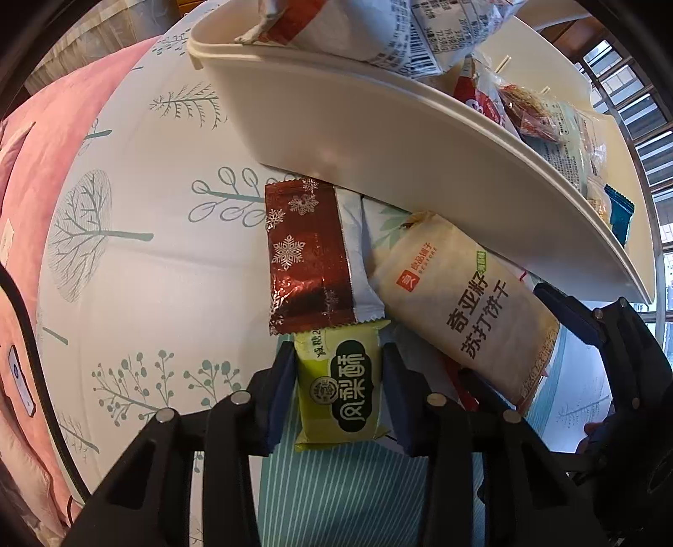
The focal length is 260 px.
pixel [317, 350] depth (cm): 11.1
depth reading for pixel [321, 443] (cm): 10.7
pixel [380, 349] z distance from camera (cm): 11.2
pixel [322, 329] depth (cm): 11.1
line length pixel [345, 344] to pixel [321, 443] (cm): 5.1
